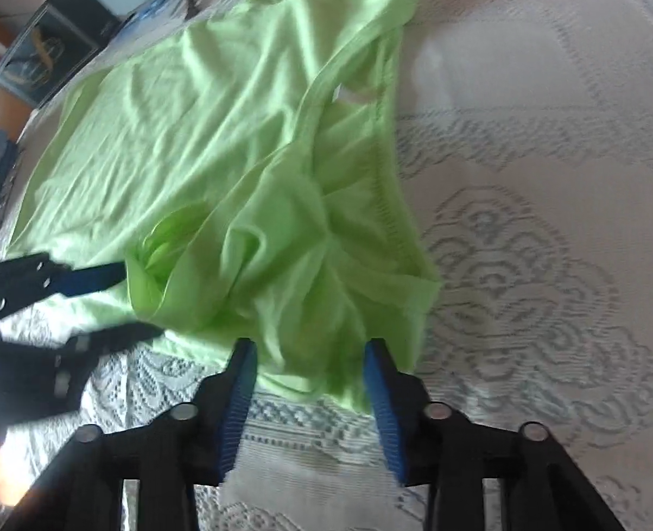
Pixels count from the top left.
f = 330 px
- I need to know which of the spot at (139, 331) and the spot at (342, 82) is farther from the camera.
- The spot at (342, 82)
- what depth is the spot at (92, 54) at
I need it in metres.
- 0.444 meters
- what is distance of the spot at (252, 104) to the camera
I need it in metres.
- 0.212 meters
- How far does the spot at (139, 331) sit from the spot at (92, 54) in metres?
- 0.657 meters
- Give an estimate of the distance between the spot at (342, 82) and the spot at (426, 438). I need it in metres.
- 0.194 meters
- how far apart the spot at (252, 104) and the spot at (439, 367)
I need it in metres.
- 0.202 meters
